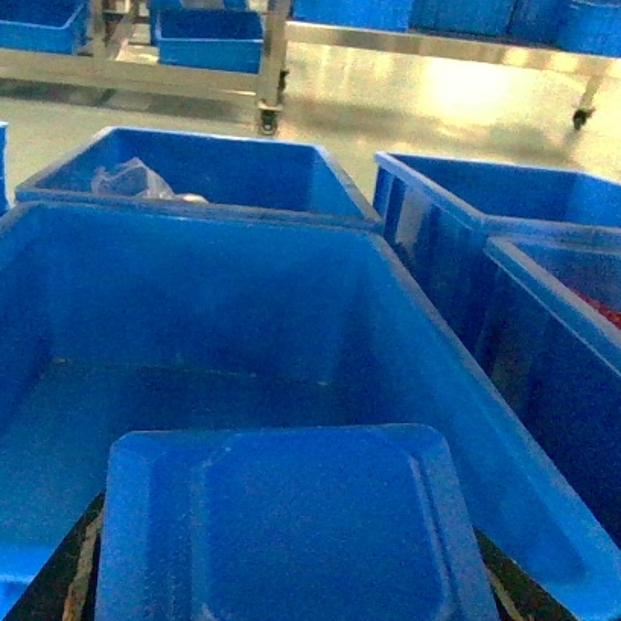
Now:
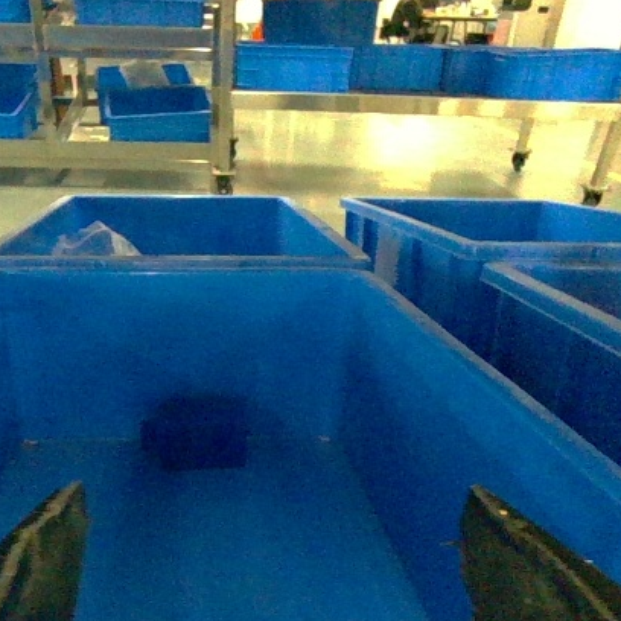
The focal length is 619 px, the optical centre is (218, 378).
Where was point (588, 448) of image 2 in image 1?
[508, 411]
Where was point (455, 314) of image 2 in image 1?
[459, 281]
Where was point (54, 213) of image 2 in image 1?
[95, 146]
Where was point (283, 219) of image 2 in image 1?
[314, 171]
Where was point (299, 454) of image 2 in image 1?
[296, 395]
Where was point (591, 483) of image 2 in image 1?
[500, 438]
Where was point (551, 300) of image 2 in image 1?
[536, 280]
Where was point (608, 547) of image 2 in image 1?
[503, 488]
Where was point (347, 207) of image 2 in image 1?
[380, 163]
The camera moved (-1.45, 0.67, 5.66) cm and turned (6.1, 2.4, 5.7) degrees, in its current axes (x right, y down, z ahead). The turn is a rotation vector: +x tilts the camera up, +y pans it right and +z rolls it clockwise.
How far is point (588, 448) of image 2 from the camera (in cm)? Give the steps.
In image 1: (508, 411)
Lens distortion: small
Corrected for the turn = (508, 411) rotated by (-6.1, -2.4, -5.7) degrees = (484, 449)
Parallax in x = 484 - 588 = -104 px
Pixels from centre = 484 - 218 = 266 px
Depth = (focal length · move right - pixels from centre · move ahead) / parallax = (619 · (-1.45) - 266 · 5.66) / (-104) = (-897.55 - 1505.56) / (-104) = -2403.11 / (-104) = 23.1 cm
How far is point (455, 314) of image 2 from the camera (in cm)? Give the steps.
In image 1: (459, 281)
Lens distortion: small
Corrected for the turn = (459, 281) rotated by (-6.1, -2.4, -5.7) degrees = (420, 327)
Parallax in x = 420 - 455 = -35 px
Pixels from centre = 420 - 218 = 202 px
Depth = (focal length · move right - pixels from centre · move ahead) / parallax = (619 · (-1.45) - 202 · 5.66) / (-35) = (-897.55 - 1143.32) / (-35) = -2040.87 / (-35) = 58.3 cm
